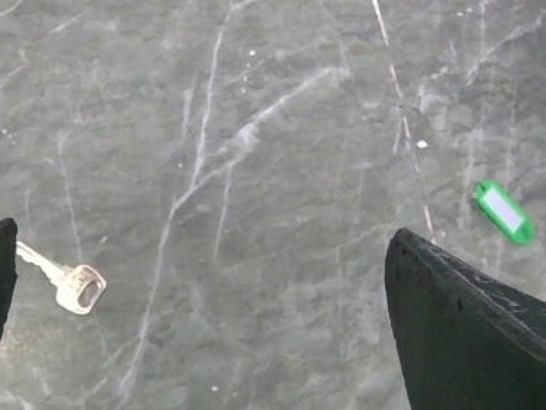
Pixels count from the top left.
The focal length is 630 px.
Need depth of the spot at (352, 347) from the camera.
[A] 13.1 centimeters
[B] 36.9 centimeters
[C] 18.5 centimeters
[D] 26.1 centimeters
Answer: B
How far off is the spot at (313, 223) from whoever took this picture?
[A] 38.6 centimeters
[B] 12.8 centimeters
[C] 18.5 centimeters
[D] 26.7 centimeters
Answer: A
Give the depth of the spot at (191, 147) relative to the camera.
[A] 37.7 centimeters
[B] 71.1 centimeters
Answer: A
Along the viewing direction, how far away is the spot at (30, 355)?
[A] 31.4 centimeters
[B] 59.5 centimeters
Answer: A
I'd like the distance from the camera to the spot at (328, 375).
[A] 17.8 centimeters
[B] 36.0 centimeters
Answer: B
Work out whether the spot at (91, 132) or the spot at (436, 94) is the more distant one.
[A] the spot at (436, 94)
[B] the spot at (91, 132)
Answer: A
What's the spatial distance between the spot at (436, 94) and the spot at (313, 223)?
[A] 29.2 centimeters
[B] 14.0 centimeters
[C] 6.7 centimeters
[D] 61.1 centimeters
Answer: B
